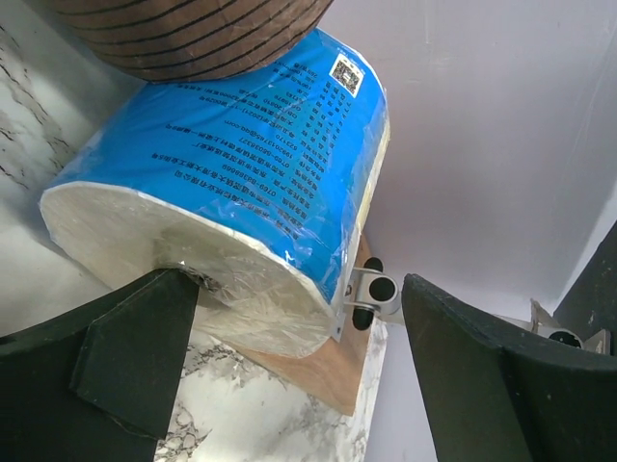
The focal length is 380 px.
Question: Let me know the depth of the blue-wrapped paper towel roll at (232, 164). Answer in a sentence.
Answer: I'd estimate 10 cm.

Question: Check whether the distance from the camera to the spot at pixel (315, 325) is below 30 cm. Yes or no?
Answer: yes

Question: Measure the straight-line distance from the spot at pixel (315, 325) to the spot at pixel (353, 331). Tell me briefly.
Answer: Around 41 cm.

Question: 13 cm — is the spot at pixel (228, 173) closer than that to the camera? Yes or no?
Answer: yes

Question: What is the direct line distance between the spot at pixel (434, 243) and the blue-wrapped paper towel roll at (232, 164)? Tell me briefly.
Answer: About 49 cm apart.

